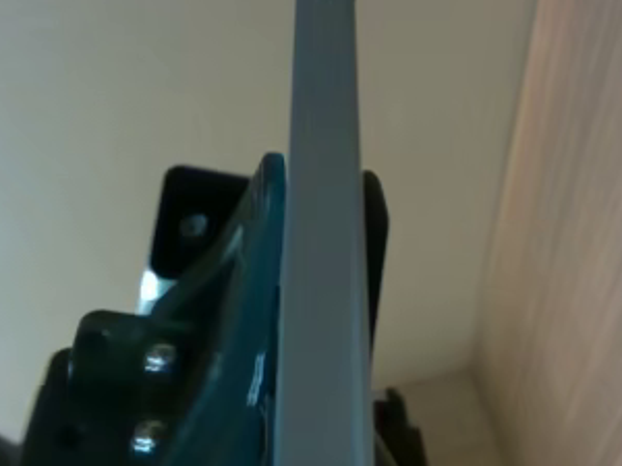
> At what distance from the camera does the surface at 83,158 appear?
19.7 inches
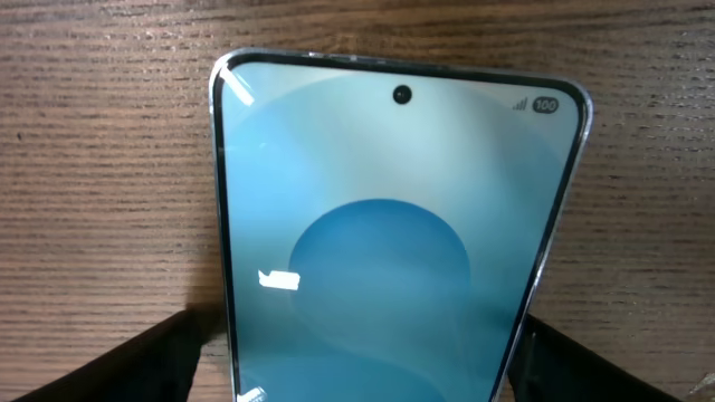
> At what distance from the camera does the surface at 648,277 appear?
3.6 inches
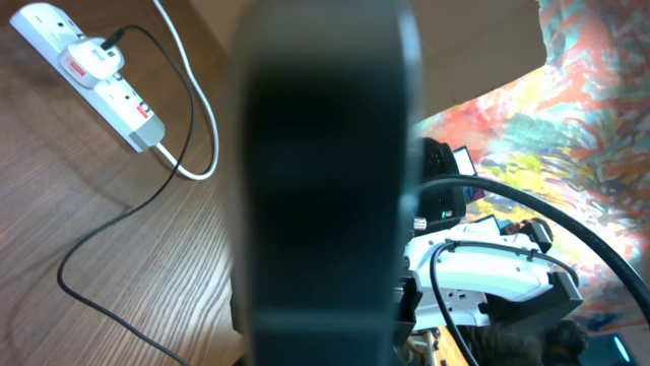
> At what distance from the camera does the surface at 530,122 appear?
96.0 inches
